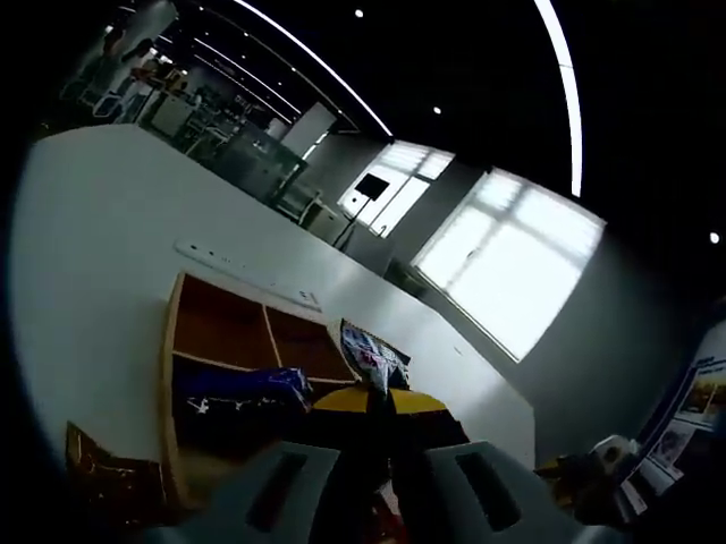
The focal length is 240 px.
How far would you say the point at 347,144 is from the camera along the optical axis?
499.5 cm

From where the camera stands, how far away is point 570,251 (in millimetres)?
1841

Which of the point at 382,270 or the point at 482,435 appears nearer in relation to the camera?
the point at 482,435

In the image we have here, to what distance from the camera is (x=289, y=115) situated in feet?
14.66

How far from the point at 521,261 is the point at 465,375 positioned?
6.188ft

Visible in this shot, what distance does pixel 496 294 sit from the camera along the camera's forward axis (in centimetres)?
222.7

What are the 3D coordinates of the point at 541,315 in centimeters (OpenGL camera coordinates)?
(156.8, -37.9, -185.0)

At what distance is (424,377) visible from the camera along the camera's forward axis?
1.702 feet

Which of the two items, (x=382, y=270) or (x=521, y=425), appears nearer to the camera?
(x=521, y=425)

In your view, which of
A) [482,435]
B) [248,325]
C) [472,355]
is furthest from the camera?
[472,355]

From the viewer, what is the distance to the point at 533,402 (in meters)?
1.55

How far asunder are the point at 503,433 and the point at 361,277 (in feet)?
2.57

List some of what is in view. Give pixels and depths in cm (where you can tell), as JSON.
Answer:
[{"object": "brown packet", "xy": [96, 482]}, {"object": "wooden compartment box", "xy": [222, 322], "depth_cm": 22.4}, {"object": "blue packet", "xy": [241, 387], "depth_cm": 11.8}, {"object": "colourful candy packet", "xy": [372, 356]}]

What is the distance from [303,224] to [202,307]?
3108mm

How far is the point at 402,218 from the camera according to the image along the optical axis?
3304 millimetres

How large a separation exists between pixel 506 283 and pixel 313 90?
535.3cm

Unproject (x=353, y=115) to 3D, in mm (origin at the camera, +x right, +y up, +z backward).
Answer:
(-499, 3452, -4261)

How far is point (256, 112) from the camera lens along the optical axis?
13.272ft
